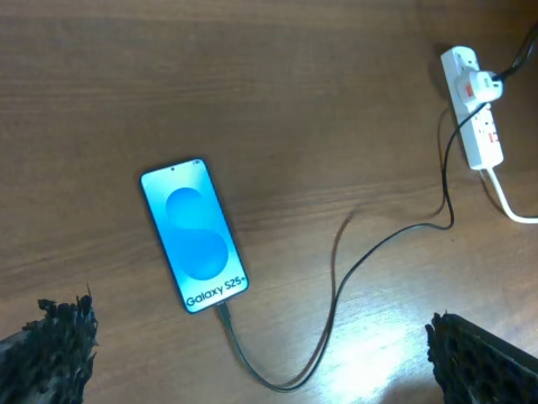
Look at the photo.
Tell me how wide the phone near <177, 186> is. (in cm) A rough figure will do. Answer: 7 cm
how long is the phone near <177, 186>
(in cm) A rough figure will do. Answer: 16 cm
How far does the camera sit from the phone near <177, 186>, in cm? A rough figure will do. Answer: 40 cm
